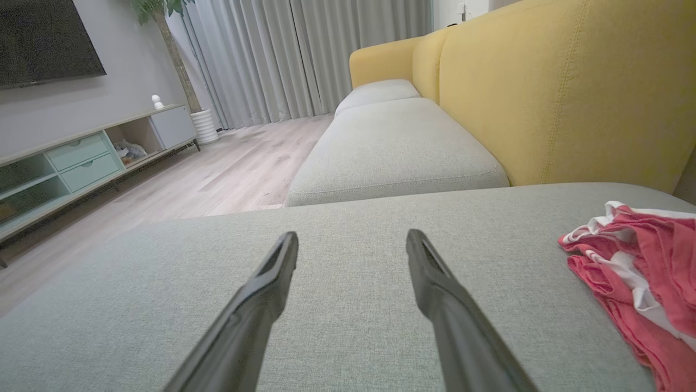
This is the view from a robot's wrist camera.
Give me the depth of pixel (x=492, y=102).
That's 73.8cm.
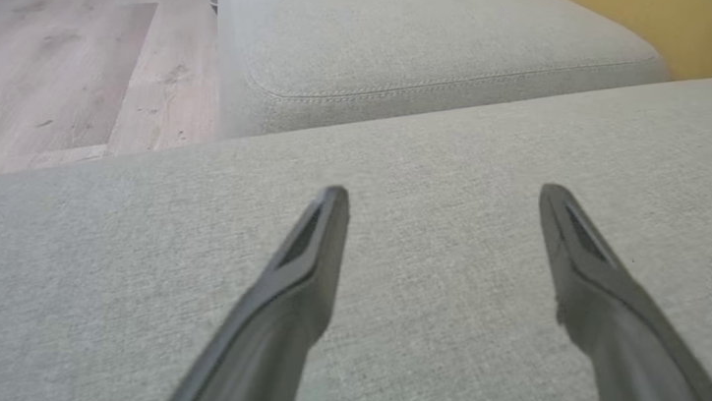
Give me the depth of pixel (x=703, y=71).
That's 57.3cm.
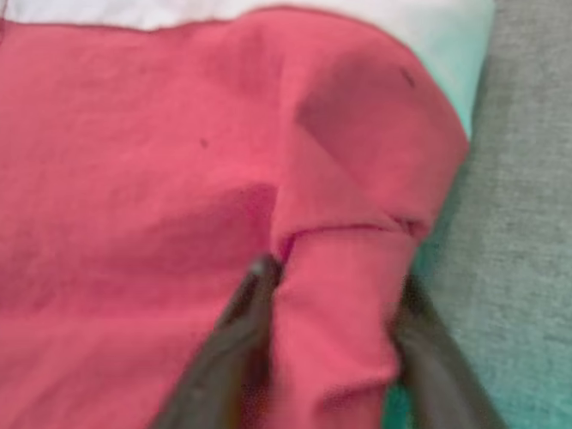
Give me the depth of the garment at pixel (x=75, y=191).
That's 12.0cm.
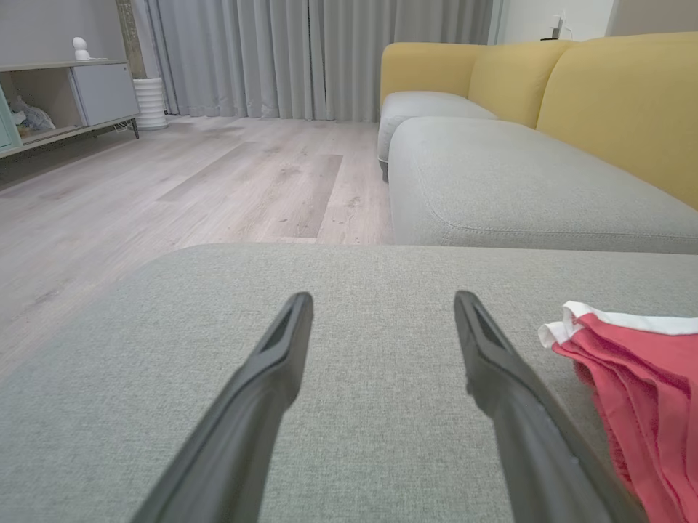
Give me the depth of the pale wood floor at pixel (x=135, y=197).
That's 164.3cm.
